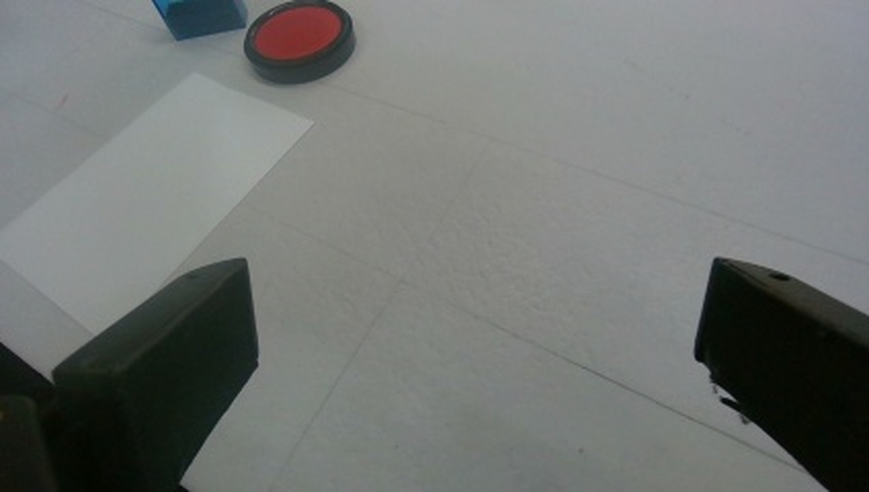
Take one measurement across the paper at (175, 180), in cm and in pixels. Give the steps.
Actual span ≈ 14.8 cm
Opposite edges: (43, 290), (268, 103)
Span in pixels = sqrt((268 - 43)^2 + (290 - 103)^2) = 293 px
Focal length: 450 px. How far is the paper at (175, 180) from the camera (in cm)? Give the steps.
Depth = focal length * actual span / span in pixels = 450 * 14.8 / 293 = 22.7 cm
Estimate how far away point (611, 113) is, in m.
0.234
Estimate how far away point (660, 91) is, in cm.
23.9
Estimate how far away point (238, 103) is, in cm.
26.6
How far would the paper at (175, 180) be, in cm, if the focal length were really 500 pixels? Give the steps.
Depth = focal length * actual span / span in pixels = 500 * 14.8 / 293 = 25.3 cm
